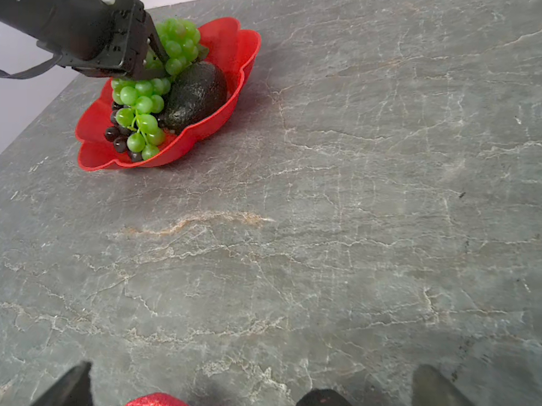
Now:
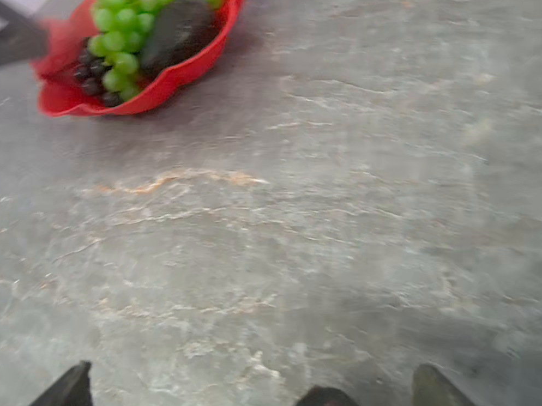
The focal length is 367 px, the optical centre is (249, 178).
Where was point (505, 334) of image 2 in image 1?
[479, 342]
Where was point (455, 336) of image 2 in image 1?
[437, 346]
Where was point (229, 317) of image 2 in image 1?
[243, 339]
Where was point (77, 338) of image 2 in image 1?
[109, 363]
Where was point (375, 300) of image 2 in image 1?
[368, 318]
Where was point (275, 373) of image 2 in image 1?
[282, 386]
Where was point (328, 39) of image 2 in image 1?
[325, 96]
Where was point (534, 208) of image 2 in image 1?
[502, 233]
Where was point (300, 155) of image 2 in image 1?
[303, 195]
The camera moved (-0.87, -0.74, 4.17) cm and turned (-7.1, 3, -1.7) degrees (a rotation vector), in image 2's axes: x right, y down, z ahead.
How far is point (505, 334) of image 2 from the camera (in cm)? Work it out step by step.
Match in image 1: (479, 342)
Lens distortion: small, but non-square pixels can throw off triangulation
Depth by eye ~ 17.5 cm
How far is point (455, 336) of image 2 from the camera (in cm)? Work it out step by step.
Match in image 1: (437, 346)
Lens distortion: small, but non-square pixels can throw off triangulation
Depth by eye ~ 18.1 cm
